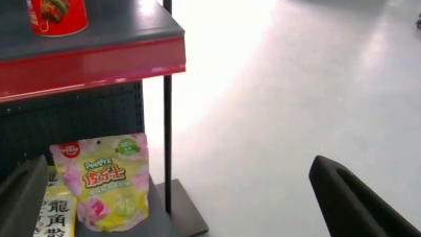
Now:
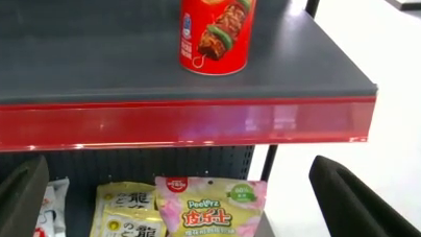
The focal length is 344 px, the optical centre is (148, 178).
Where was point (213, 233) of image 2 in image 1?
[113, 188]
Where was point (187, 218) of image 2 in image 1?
[87, 180]
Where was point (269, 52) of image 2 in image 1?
[106, 16]
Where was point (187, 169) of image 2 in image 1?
hidden
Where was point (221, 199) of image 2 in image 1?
[112, 156]
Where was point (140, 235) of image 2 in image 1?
[53, 209]
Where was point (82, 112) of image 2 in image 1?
out of view
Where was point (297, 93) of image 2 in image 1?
[124, 40]
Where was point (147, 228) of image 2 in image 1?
[59, 201]
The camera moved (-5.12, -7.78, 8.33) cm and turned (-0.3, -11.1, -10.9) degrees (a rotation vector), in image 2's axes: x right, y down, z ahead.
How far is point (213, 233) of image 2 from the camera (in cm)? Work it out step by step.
Same point in image 1: (113, 188)
Lens distortion: small
Without the rotation = (113, 188) rotated by (0.3, 11.1, 10.9) degrees = (178, 186)
Parallax in y = 186 - 233 = -47 px
Pixels from centre = 186 - 178 = 8 px
Depth = (focal length × move down - pixels from centre × move ahead) / parallax = (344 × (-7.78) - 8 × 8.33) / (-47) = (-2676.32 - 66.64) / (-47) = -2742.96 / (-47) = 58.4 cm
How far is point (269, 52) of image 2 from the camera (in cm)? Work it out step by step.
Same point in image 1: (106, 16)
Lens distortion: small
Without the rotation = (106, 16) rotated by (0.3, 11.1, 10.9) degrees = (204, 14)
Parallax in x = 204 - 269 = -65 px
Pixels from centre = 204 - 148 = 56 px
Depth = (focal length × move right - pixels from centre × move ahead) / parallax = (344 × (-5.12) - 56 × 8.33) / (-65) = (-1761.28 - 466.48) / (-65) = -2227.76 / (-65) = 34.3 cm
